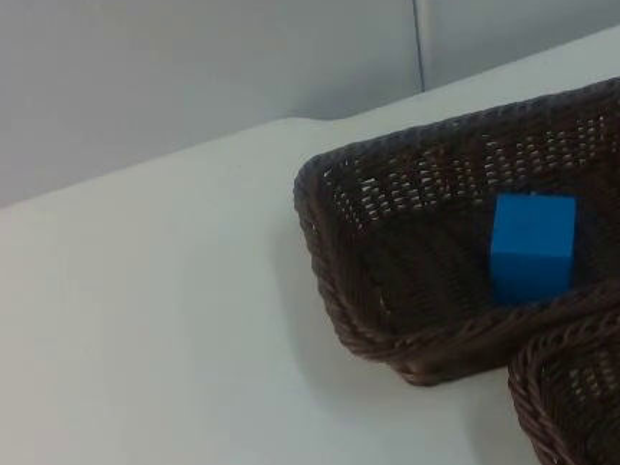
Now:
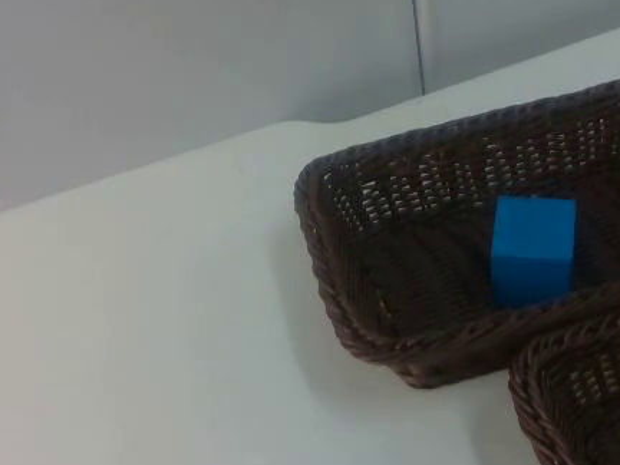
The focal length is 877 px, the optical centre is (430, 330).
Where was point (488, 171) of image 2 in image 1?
[488, 168]
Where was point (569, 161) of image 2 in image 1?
[568, 159]
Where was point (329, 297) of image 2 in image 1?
[328, 295]
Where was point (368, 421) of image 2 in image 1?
[367, 418]
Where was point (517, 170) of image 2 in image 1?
[516, 167]
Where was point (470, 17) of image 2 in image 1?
[469, 14]
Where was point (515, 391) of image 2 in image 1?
[515, 388]
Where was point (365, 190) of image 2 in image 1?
[364, 187]
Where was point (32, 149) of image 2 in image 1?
[30, 147]
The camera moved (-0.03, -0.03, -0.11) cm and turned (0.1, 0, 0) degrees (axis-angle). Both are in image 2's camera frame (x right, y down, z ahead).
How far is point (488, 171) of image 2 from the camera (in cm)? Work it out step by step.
Same point in image 1: (488, 168)
Lens distortion: small
Without the rotation = (488, 168) rotated by (-0.1, 0, 0) degrees = (488, 170)
Disparity in y = 170 - 171 = -1 px, too small to triangulate
Depth ≈ 62.5 cm
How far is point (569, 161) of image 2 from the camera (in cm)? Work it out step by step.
Same point in image 1: (568, 159)
Lens distortion: small
Without the rotation = (568, 159) rotated by (-0.1, 0, 0) degrees = (568, 161)
Disparity in x = 568 - 569 = -1 px, too small to triangulate
Depth ≈ 63.8 cm
